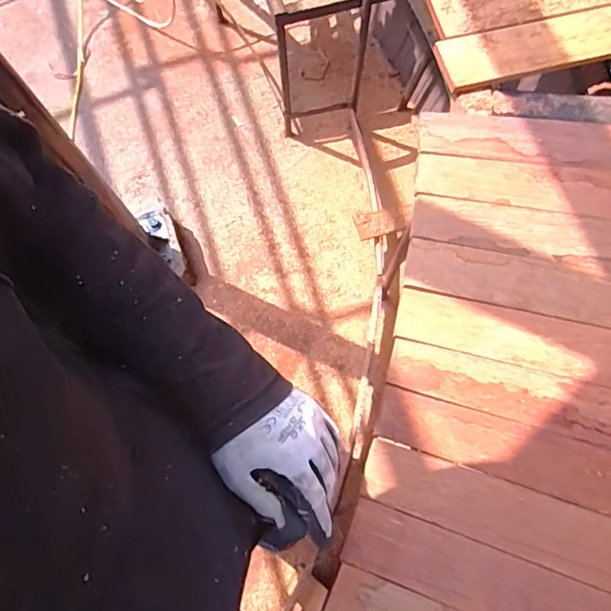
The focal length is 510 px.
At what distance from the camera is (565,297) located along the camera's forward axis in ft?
1.644

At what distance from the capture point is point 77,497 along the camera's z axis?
0.190 metres

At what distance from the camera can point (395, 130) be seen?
148.6 centimetres

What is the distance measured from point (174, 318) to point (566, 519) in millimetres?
380

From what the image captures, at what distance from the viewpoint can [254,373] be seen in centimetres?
40.1

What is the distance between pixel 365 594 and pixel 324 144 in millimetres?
1272

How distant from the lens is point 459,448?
1.518ft

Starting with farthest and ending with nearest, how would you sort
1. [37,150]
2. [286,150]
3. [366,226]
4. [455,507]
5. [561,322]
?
1. [286,150]
2. [366,226]
3. [561,322]
4. [455,507]
5. [37,150]

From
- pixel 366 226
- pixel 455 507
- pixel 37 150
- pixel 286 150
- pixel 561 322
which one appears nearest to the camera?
pixel 37 150

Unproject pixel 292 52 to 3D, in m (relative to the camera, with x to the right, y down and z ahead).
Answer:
(-0.040, -0.785, 1.553)

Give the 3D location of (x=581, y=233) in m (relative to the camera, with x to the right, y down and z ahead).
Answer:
(0.287, -0.075, 0.520)

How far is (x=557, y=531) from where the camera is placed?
44.3 centimetres

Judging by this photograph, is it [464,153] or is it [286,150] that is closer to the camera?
[464,153]

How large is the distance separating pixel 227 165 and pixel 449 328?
1141mm

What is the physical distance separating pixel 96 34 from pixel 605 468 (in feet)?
5.790

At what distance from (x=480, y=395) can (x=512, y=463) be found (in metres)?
0.065

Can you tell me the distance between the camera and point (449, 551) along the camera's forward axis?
0.438m

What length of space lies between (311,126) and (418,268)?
110.3 centimetres

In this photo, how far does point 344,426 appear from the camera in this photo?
1251 millimetres

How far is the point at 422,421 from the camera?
0.470 meters

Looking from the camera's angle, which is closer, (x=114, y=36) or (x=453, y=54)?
(x=453, y=54)

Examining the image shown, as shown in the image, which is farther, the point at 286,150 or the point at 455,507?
the point at 286,150

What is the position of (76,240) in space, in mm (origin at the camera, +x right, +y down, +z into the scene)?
(-154, -44, 344)
